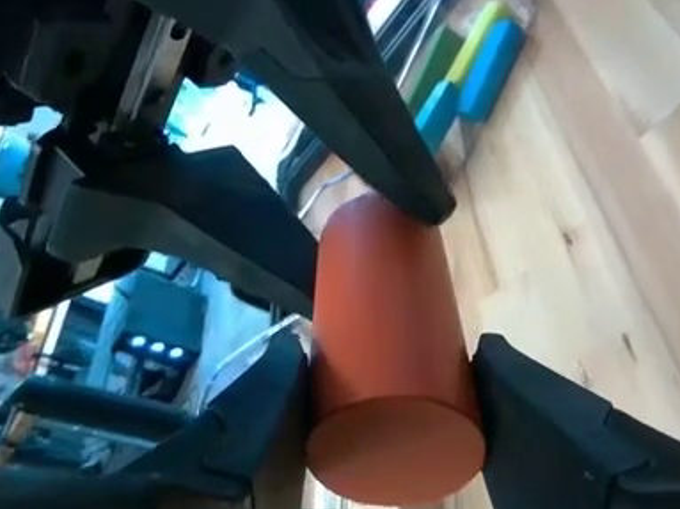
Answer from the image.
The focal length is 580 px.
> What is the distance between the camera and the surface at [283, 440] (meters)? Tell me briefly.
Approximately 0.074 meters.
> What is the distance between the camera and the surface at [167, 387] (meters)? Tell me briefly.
Approximately 3.477 meters.
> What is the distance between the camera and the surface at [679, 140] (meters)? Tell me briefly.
Approximately 0.291 meters.
